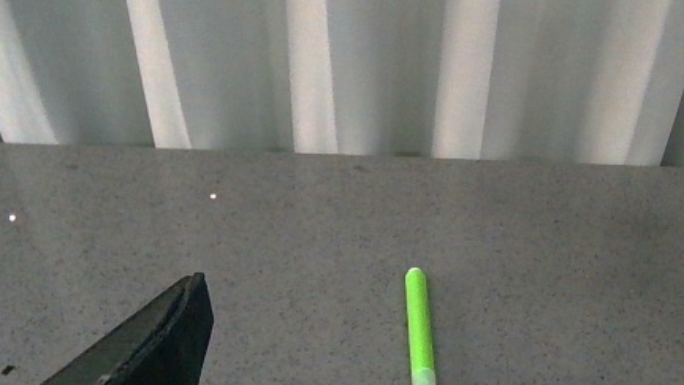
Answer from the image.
> vertical offset of the lime-green marker at (418,311) from the tool axis in the gripper frame? Report lengths in mm. A rough figure will do.
down: 248
> Going 570 mm along the direction the fingers point: short of the lime-green marker at (418,311) still?
nope
